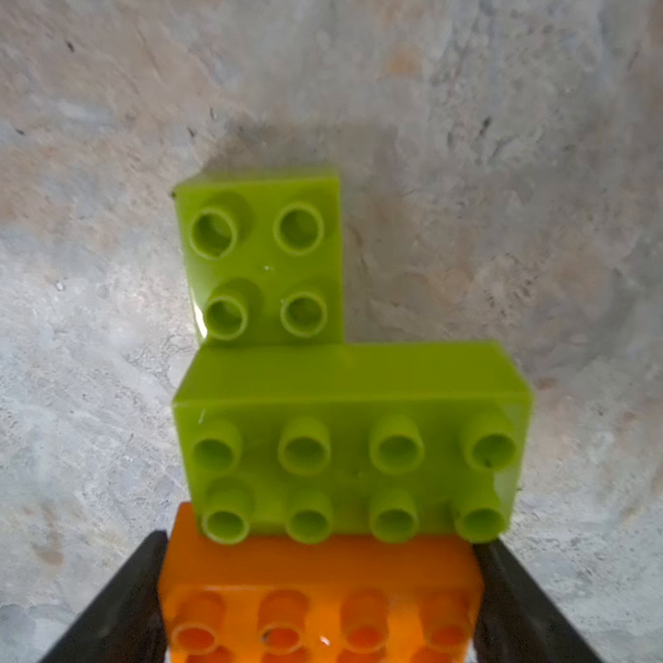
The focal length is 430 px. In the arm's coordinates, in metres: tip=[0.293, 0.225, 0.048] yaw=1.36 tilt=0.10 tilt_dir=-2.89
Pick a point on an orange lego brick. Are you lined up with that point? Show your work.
Orange lego brick: pixel (318, 601)
Spot straight below the gripper: (316, 547)
Error right in the image ≈ 0.001 m
Error up in the image ≈ 0.006 m, after correcting for the viewing angle (in raw pixels, the point is below the landing spot)
Image right, in the arm's axes = (cos(yaw), sin(yaw)) = (cos(1.36), sin(1.36)) = (0.209, 0.978)
Image up, in the arm's axes = (-sin(yaw), cos(yaw)) = (-0.978, 0.209)
Move = error right × image right + error up × image up = 0.001 × (0.209, 0.978) + 0.006 × (-0.978, 0.209) = (-0.006, 0.002) m
Target = tip + move = (0.293, 0.225) + (-0.006, 0.002) = (0.287, 0.227) m
Length of the move = √((-0.006)² + 0.002²) = 0.006 m
Lined up (within 0.02 m)? 0.006 < 0.02, so yes
